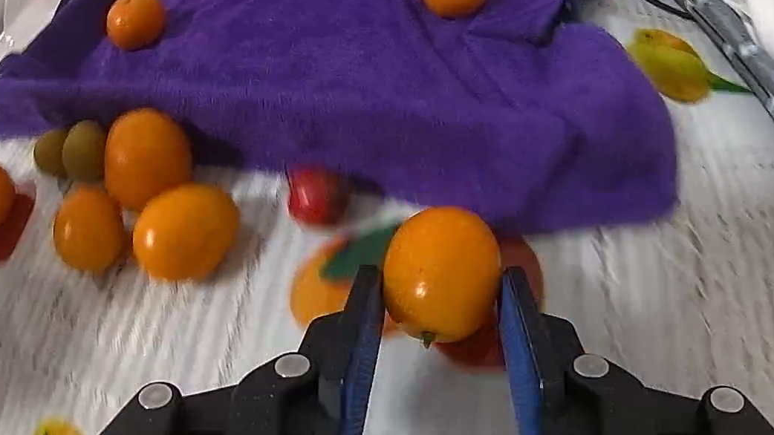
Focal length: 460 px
How far apart, point to point, are the small orange fruit @ x=441, y=273 and the cloth-covered table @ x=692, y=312? -> about 9.3 cm
How wide is the red fruit @ x=317, y=195 where the fingers would close on it? -> about 2.1 cm
I'm trying to figure out if the small orange fruit @ x=441, y=273 or the red fruit @ x=317, y=195 is closer to the camera. Which? -> the small orange fruit
